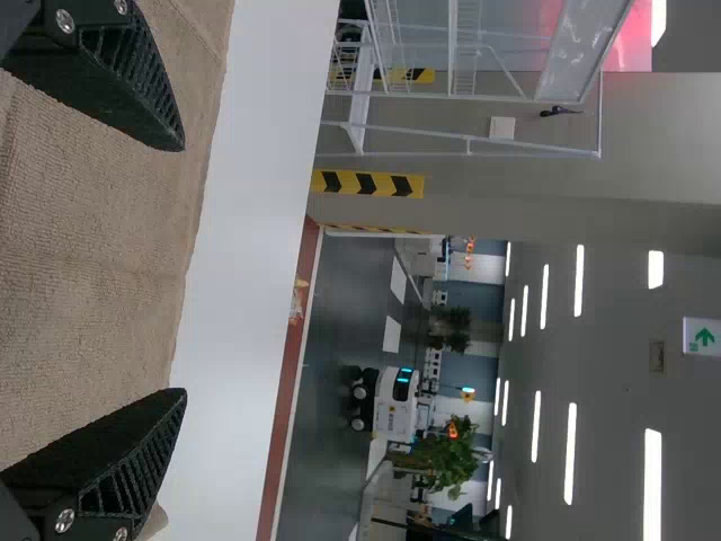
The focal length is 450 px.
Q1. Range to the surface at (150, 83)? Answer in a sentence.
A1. In camera coordinates, the surface at (150, 83) has a depth of 0.4 ft.

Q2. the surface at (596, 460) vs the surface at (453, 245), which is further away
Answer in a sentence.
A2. Comparing how far the surface at (596, 460) and the surface at (453, 245) are from the camera, the farther is the surface at (453, 245).

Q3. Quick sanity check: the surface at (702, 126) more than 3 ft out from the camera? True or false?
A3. True.

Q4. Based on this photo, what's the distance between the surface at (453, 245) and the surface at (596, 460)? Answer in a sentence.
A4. A straight line from the surface at (453, 245) to the surface at (596, 460) would be 24.1 ft long.

